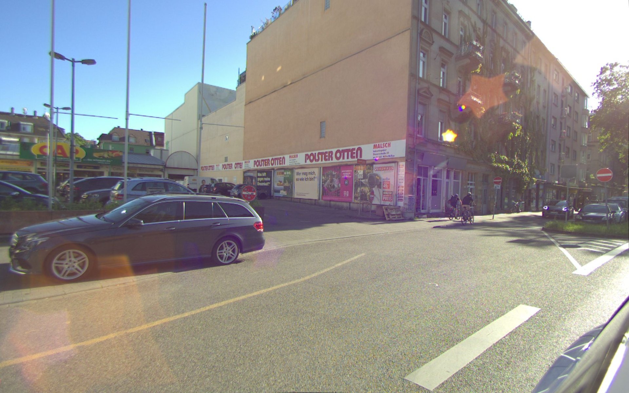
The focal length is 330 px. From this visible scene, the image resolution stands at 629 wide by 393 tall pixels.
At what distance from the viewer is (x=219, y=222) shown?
7.33 m

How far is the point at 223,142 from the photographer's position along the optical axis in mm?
45971

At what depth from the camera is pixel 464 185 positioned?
24.6 m

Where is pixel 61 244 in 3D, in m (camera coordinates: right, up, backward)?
(-4.25, -0.85, -5.56)

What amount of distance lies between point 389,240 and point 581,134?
180 ft

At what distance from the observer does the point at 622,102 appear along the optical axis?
36708mm

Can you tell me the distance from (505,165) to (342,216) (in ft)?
63.5

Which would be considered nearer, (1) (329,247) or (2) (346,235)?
(1) (329,247)

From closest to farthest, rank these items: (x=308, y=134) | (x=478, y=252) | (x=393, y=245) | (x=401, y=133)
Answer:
(x=478, y=252) → (x=393, y=245) → (x=401, y=133) → (x=308, y=134)

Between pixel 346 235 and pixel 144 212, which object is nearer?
pixel 144 212

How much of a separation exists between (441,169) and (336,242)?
15358 millimetres

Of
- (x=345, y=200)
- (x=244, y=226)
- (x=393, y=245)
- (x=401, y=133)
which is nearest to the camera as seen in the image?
(x=244, y=226)

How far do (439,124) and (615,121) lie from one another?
30800 mm

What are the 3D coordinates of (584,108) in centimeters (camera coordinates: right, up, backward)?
(4232, 1251, -5025)

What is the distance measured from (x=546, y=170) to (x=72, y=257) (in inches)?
1793

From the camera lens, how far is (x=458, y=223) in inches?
718

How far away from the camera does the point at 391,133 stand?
2040 cm

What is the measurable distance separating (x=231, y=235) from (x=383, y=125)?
15.9 metres

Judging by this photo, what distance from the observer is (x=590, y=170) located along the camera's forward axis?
207 ft

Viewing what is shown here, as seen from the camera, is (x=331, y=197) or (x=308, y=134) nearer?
(x=331, y=197)

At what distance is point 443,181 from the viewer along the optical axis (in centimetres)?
2281

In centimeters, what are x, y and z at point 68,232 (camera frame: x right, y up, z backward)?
(-417, -65, -561)

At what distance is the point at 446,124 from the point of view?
891 inches
